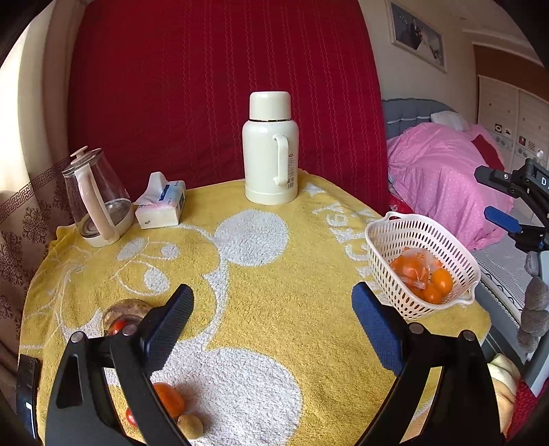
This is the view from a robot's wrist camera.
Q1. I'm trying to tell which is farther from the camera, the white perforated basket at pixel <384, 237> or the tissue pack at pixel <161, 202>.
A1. Probably the tissue pack.

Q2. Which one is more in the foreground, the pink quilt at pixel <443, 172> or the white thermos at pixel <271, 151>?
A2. The closer one is the white thermos.

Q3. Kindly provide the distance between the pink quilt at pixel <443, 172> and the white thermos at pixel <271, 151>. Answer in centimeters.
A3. approx 101cm

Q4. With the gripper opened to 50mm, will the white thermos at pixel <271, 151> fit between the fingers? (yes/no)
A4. no

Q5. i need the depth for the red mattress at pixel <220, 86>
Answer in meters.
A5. Depth: 0.77m.

